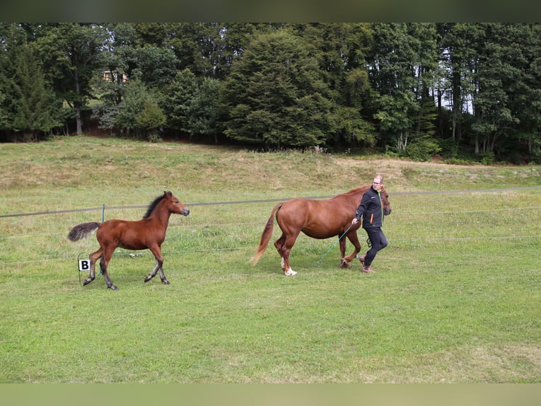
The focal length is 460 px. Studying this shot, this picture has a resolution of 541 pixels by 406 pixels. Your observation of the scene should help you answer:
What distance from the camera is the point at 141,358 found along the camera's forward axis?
19.0 feet

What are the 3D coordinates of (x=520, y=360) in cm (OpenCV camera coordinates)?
(300, 189, 546)

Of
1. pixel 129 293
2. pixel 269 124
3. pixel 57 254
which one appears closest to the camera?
pixel 129 293

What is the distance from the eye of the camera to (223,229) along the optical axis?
49.0 feet

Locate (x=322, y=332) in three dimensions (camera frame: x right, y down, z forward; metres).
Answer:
(0.75, 1.87, 6.59)

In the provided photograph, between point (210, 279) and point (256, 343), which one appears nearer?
point (256, 343)

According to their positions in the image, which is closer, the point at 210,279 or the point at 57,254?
the point at 210,279

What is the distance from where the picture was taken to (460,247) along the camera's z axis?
41.4 feet

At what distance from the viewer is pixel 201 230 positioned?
14.8m

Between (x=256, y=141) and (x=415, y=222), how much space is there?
37218 mm

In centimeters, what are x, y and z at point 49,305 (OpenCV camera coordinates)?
(-401, 187, 828)

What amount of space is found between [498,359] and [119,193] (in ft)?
82.2

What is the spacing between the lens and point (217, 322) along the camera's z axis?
23.5 feet

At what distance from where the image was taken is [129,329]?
6.92 meters

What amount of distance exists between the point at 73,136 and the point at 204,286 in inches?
2078

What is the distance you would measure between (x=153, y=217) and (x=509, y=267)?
7.95 meters

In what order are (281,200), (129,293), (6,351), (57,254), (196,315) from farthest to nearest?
(281,200) → (57,254) → (129,293) → (196,315) → (6,351)

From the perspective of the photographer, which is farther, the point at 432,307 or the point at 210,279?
the point at 210,279

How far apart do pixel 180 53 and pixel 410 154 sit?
34.4 m

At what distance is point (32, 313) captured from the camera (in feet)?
25.7

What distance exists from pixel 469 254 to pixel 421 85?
4722 cm

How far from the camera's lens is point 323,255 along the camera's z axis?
12054 mm

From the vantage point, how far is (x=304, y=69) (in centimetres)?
5122
